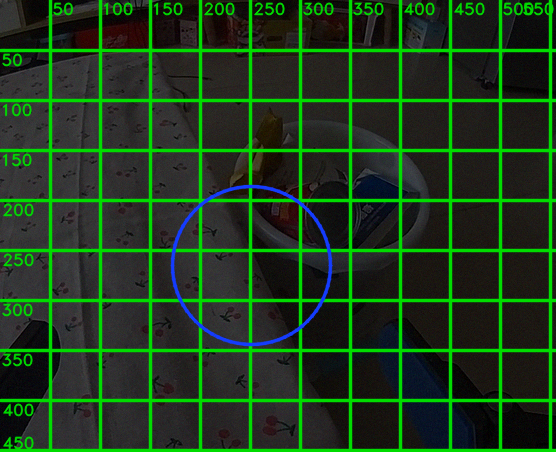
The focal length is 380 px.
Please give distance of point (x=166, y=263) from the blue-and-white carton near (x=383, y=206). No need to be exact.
~19 cm

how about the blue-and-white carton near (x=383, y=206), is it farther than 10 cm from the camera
Yes

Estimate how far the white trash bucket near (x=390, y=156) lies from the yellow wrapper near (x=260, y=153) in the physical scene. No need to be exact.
~15 cm

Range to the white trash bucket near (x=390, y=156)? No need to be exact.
~40 cm

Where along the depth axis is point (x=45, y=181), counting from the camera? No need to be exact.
~29 cm

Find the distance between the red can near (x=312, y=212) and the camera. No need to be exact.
~28 cm

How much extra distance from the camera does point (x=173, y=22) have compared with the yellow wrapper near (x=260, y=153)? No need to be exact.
~86 cm

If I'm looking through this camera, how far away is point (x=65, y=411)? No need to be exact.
~17 cm

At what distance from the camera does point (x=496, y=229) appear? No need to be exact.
~80 cm

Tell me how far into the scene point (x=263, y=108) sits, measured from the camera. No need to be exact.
~100 cm

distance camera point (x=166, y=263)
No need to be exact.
~26 cm

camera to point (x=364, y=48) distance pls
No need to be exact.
~143 cm

